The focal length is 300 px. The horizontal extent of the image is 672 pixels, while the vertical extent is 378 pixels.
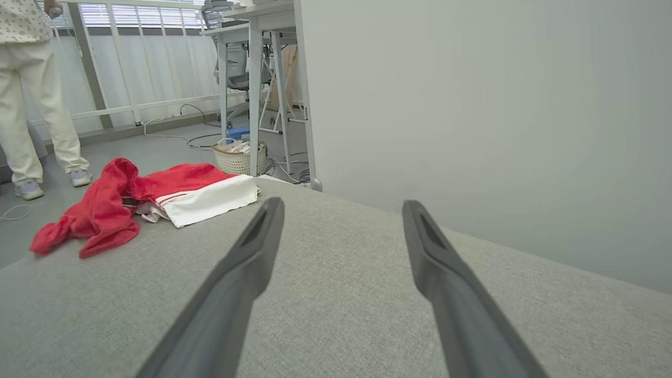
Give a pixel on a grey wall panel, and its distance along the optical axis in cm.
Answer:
(490, 101), 50.3 cm

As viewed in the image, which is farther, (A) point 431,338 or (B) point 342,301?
(B) point 342,301

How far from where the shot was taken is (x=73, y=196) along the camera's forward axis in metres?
1.486

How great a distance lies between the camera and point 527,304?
27.4cm

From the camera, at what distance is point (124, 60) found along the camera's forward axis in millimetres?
2474

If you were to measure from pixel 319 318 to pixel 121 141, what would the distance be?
298.3 cm

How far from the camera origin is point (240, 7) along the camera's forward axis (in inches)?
39.84

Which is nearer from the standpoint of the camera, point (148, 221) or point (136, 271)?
point (136, 271)

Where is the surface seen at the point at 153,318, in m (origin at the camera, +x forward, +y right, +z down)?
(0.281, -0.175, 0.124)

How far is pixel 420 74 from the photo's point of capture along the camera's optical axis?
0.569 m

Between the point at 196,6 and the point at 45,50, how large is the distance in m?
1.814

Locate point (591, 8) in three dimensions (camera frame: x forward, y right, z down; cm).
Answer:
(37.4, 33.7, -23.8)

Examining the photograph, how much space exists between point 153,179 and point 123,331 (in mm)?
266

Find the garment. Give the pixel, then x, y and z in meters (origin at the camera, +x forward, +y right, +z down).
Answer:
(139, 202), at (0.461, -0.311, 0.023)

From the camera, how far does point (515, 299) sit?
280 mm

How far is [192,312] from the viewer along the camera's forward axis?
0.217 ft

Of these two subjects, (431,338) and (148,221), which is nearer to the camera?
(431,338)

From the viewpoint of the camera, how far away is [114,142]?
8.208ft

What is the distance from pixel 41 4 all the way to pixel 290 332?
6.599 feet
